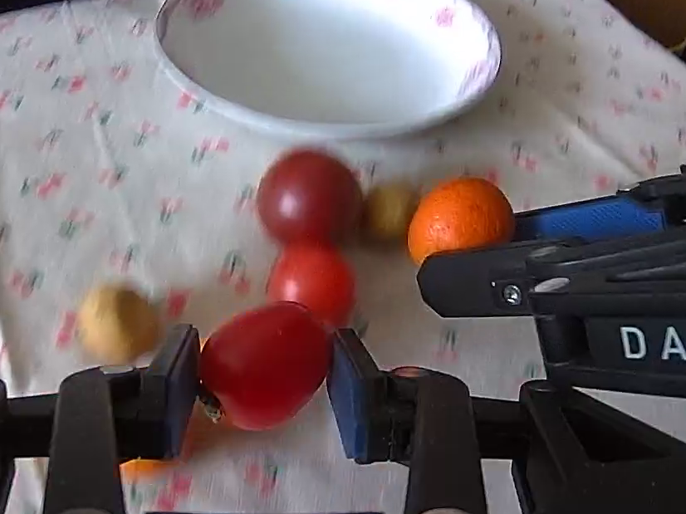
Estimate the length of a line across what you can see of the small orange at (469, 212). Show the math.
Real span ≈ 3.2 cm
Edge pixels: (408, 229), (508, 202)
Span in pixels = sqrt((508 - 408)^2 + (229 - 202)^2) = 104 px
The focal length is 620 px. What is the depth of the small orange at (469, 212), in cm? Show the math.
Distance = focal length * real span / span in pixels = 620 * 3.2 / 104 = 19.1 cm
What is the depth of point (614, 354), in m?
0.091
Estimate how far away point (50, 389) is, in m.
0.197
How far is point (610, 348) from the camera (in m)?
0.091
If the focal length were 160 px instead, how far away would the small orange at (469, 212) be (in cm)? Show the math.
Distance = focal length * real span / span in pixels = 160 * 3.2 / 104 = 4.9 cm
